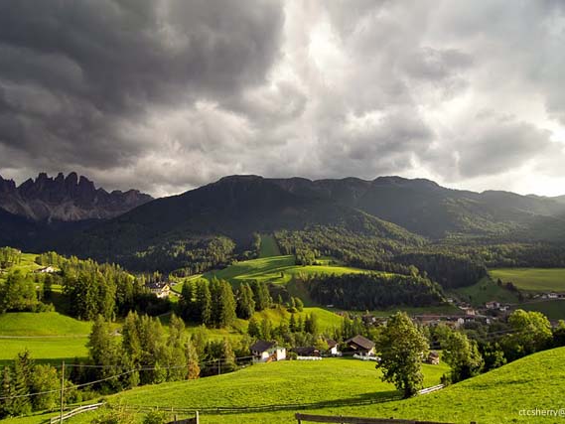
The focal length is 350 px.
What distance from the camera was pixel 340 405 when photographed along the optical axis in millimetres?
39346

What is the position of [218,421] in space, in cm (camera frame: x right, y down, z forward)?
(-639, 2106, 3500)

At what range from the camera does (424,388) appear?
5172 centimetres

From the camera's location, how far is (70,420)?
4206cm

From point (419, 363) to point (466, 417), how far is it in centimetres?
1619

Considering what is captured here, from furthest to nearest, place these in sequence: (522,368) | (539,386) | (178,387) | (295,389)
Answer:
1. (178,387)
2. (295,389)
3. (522,368)
4. (539,386)

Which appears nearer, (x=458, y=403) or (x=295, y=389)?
(x=458, y=403)

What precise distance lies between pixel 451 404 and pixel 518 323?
2223 inches

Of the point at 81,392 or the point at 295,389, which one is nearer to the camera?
the point at 295,389

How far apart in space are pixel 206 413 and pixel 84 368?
4322 cm

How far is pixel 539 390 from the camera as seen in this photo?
2966 cm

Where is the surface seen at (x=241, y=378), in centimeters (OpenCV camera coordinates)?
(-750, 3073, 6413)

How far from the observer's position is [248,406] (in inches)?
1647

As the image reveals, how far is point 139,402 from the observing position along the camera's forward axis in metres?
51.1

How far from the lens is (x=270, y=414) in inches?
1480

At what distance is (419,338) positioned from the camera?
43.6m

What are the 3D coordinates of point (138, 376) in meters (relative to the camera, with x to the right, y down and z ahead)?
(-30.02, 34.36, 72.56)

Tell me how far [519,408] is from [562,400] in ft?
9.77

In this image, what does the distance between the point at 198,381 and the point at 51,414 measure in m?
25.4

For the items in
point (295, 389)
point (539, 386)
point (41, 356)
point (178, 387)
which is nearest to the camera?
point (539, 386)

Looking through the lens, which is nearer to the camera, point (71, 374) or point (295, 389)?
point (295, 389)

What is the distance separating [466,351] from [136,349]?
65.1m

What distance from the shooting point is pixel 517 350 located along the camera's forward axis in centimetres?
6994
